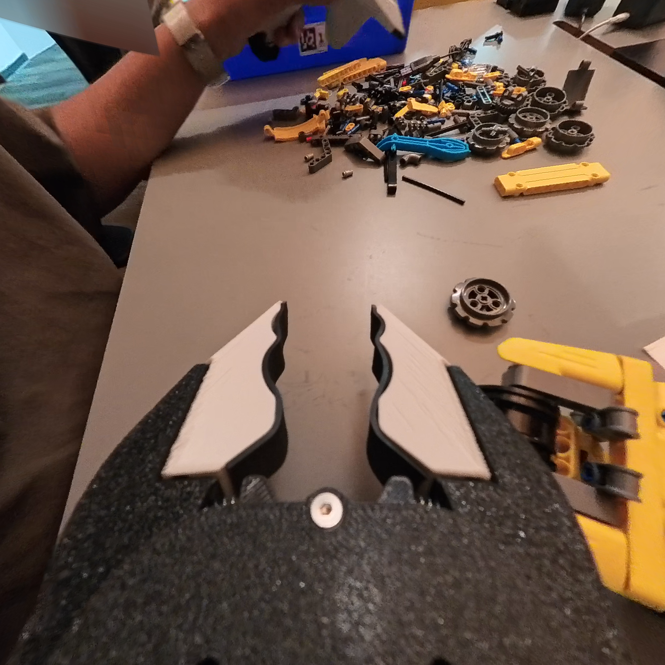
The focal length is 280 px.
the single dark grey toothed wheel near (x=482, y=301)/the surface at (x=271, y=662) closer to camera = surface at (x=271, y=662)
nearest pick (the surface at (x=487, y=432), the surface at (x=88, y=140)) = surface at (x=487, y=432)
the surface at (x=25, y=274) depth value (cm) = 19.1
straight-line distance the surface at (x=88, y=140) to the single dark grey toothed wheel near (x=482, y=301) (cm) = 40.5
the surface at (x=519, y=22) camera depth (cm) = 43.1
